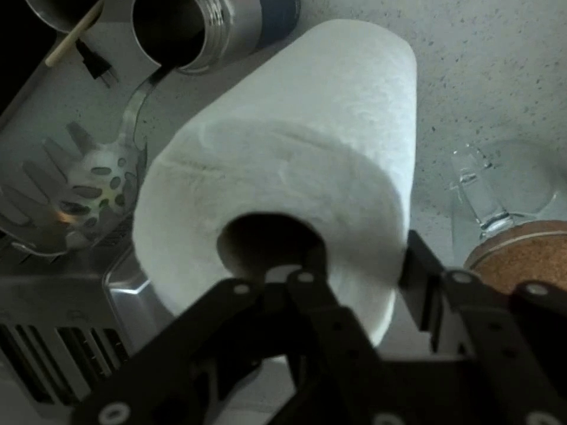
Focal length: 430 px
* **farther from camera (the toaster at pixel [61, 319] vs the spot at pixel [342, 329]):** The toaster at pixel [61, 319].
* **closest to lens, the spot at pixel [449, 137] or the spot at pixel [170, 178]:** The spot at pixel [170, 178].
* **the spot at pixel [545, 175] vs the spot at pixel [376, 383] nearer:** The spot at pixel [376, 383].
